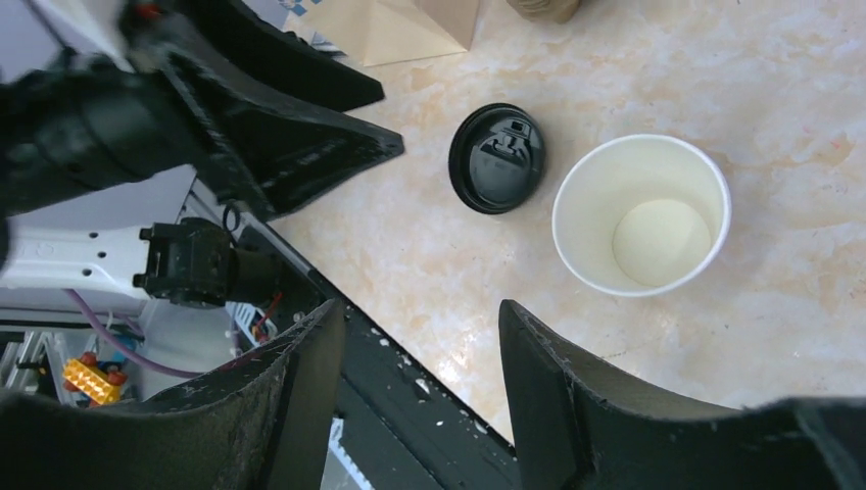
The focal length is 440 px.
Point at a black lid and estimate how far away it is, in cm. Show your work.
Location: (497, 145)
Edges: (497, 104), (497, 213)
Size in pixels = 213 - 104 = 109 px
Real size ≈ 9.4 cm
Depth = focal length × real size / size in pixels = 440 × 9.4 / 109 = 37.9 cm
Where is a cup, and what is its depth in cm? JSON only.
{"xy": [641, 204], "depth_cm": 31.8}
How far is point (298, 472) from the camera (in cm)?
9.5
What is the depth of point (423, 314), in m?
0.41
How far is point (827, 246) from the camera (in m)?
0.25
